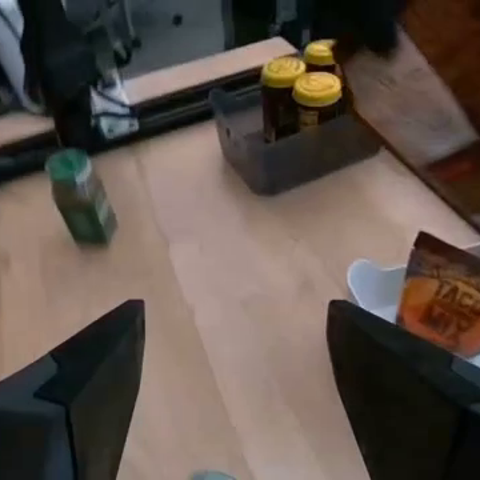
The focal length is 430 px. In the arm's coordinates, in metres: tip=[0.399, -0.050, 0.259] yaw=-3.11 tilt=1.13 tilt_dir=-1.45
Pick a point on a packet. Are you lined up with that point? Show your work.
Packet: at (467, 306)
Where the gripper would land if lowered straight down: below the image
Error right in the image ≈ 0.144 m
Error up in the image ≈ 0.110 m
Image right, in the arm's axes = (cos(yaw), sin(yaw)) = (cos(-3.11), sin(-3.11)) = (-1.000, -0.032)
Image up, in the arm's axes = (-sin(yaw), cos(yaw)) = (0.032, -1.000)
Move = error right * image right + error up * image up = 0.144 * (-1.000, -0.032) + 0.110 * (0.032, -1.000) = (-0.140, -0.115) m
Goal = tip + move = (0.399, -0.050) + (-0.140, -0.115) = (0.259, -0.165) m
Distance to move = sqrt((-0.140)^2 + (-0.115)^2) = 0.181 m
Lined up (within 0.02 m)? 0.181 >= 0.02, so no
